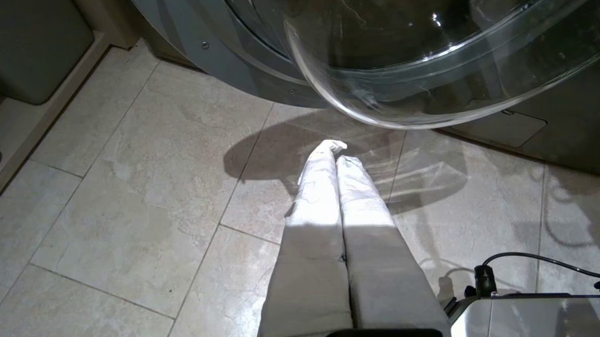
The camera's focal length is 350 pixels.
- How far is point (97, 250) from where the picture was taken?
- 0.710 m
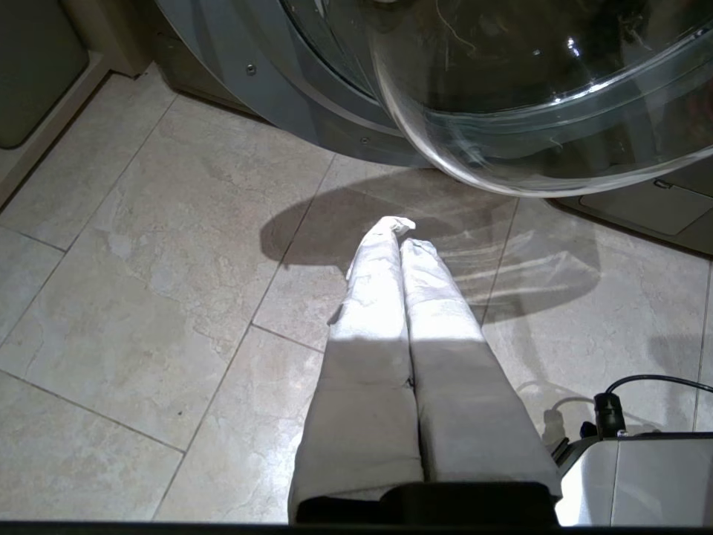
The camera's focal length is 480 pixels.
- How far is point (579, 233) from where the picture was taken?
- 0.826 m
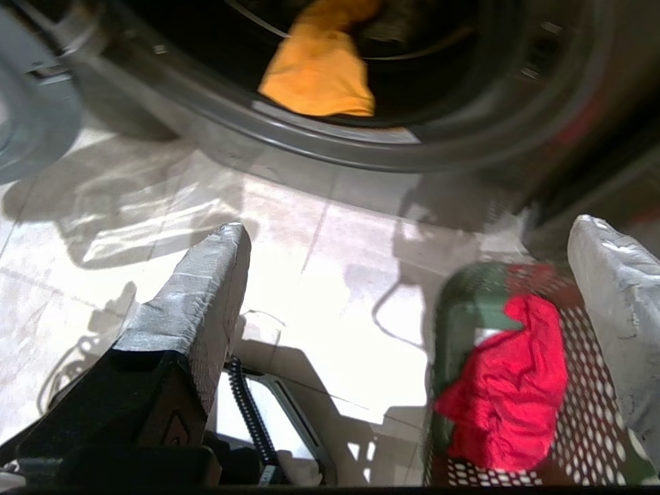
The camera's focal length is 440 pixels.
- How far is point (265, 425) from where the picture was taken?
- 0.682 m
